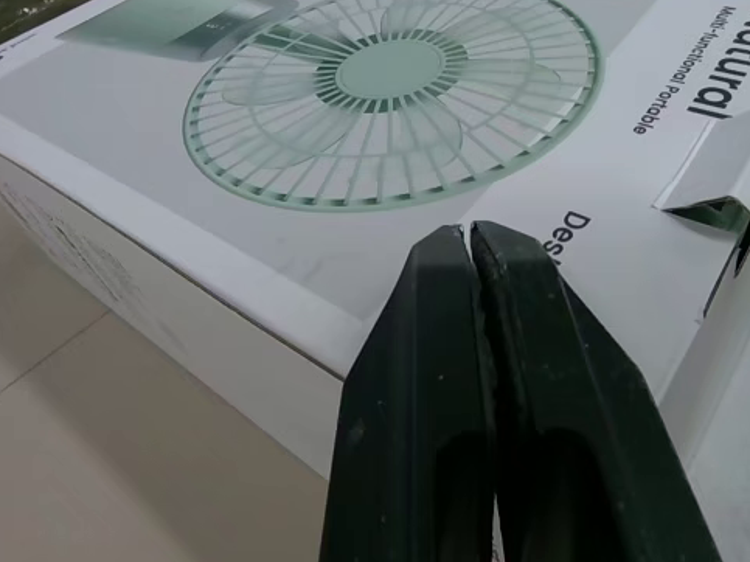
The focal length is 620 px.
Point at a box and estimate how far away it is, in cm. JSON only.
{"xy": [230, 140], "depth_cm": 14.4}
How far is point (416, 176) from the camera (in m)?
0.124
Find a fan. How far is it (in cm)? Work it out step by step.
Pixel: (390, 97)
Endpoints: (186, 137), (600, 54)
Size in the image = sqrt((600 - 186)^2 + (137 - 54)^2) = 422 px
Physical size ≈ 10.2 cm
Distance from the camera = focal length * physical size / size in the image = 620 * 10.2 / 422 = 15.0 cm
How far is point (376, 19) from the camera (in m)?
0.177
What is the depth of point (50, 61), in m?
0.194
